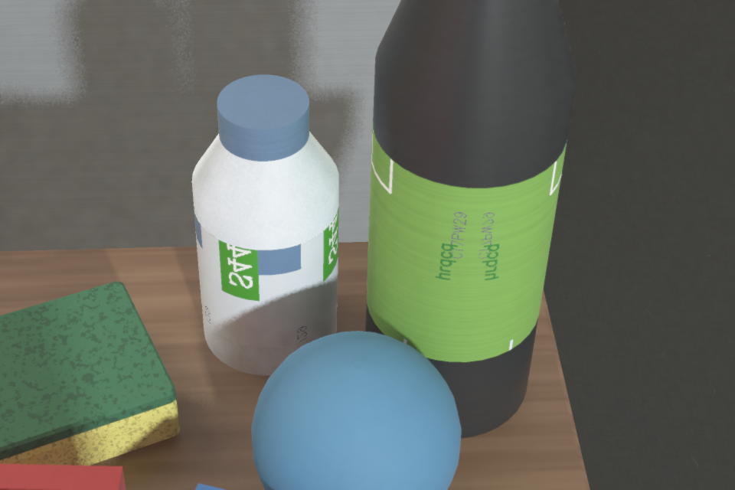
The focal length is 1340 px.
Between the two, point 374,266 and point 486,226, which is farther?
point 374,266

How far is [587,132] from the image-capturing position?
2104 millimetres

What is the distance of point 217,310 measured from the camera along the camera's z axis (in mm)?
477

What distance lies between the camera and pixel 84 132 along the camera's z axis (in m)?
0.89

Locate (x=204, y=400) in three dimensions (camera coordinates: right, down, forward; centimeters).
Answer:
(-5.8, 5.6, 48.0)

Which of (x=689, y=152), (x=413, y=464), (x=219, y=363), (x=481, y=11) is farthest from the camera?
(x=689, y=152)

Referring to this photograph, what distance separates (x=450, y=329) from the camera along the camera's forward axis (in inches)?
17.05

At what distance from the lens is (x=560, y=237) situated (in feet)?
6.30

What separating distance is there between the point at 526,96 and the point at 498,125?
0.01 meters

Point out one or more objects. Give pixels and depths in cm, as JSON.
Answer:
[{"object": "ball", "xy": [356, 419], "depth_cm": 39.5}]

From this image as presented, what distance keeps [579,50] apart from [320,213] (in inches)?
74.36

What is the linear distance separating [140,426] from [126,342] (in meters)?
0.03

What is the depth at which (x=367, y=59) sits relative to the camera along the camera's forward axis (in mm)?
869

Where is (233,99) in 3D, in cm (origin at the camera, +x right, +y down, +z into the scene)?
(-4.4, -4.8, 43.8)

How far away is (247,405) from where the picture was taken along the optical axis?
479 mm

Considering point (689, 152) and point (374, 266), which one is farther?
point (689, 152)

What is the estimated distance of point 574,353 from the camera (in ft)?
5.76

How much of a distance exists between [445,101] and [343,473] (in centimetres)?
11.3
